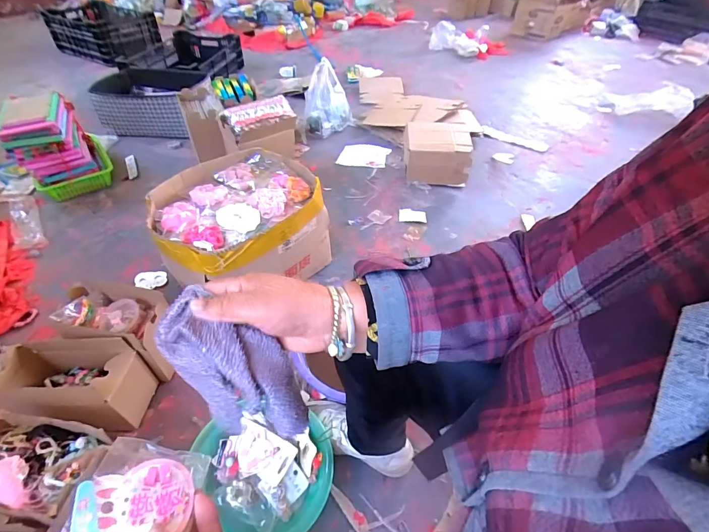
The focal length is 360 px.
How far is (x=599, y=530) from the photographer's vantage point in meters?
0.179

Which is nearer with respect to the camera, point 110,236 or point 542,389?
point 542,389

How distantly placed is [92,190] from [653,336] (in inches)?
63.54

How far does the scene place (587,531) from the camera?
18.0 centimetres

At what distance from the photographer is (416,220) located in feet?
4.066

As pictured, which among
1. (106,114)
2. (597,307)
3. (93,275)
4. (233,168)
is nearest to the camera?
(597,307)

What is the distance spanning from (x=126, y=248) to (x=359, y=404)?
1019 millimetres

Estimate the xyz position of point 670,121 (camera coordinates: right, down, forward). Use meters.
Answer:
(1.534, -0.708, 1.832)

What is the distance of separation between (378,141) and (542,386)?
1.525 metres

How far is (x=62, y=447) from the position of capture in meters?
0.554

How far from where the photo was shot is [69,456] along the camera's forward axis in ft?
1.802

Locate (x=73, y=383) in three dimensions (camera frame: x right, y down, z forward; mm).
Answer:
(-561, 233, 706)

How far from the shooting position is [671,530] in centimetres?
15.3

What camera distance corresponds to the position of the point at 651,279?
211 mm

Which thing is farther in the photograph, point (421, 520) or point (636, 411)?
point (421, 520)

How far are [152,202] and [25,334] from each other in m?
0.471

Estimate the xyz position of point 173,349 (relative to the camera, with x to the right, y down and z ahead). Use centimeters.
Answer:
(-15.0, 6.8, 29.5)

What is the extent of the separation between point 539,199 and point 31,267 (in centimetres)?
168.9

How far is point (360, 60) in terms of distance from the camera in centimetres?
244.3

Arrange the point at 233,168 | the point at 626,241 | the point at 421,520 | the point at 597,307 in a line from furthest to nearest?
the point at 233,168, the point at 421,520, the point at 597,307, the point at 626,241

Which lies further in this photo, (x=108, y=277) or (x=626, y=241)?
(x=108, y=277)

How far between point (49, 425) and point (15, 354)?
189 millimetres

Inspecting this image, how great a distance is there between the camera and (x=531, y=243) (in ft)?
1.105
